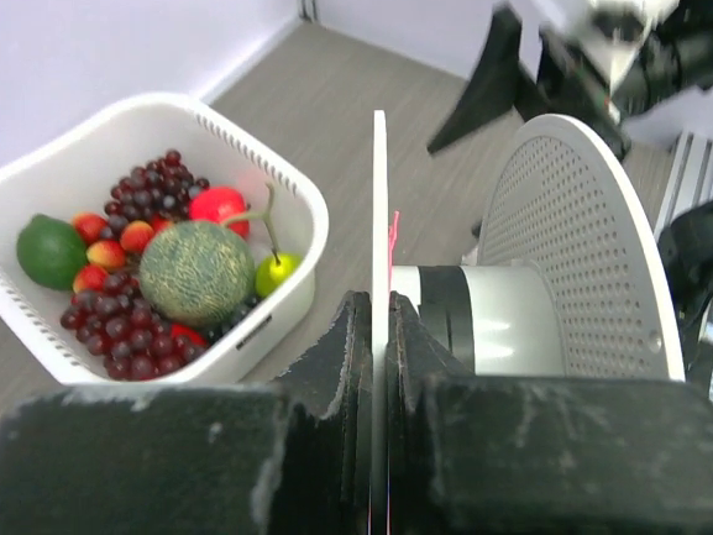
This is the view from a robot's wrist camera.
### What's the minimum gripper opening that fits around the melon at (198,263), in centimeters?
Roughly 11.0 centimeters

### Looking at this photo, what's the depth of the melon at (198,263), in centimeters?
Roughly 49.3 centimeters

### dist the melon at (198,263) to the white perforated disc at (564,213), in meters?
Roughly 0.421 meters

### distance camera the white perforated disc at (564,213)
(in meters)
Roughly 0.155 meters

